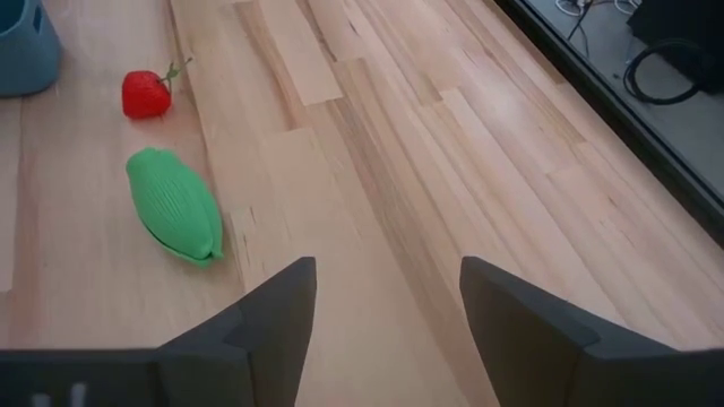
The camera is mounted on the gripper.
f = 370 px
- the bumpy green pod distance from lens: 23.9 cm.
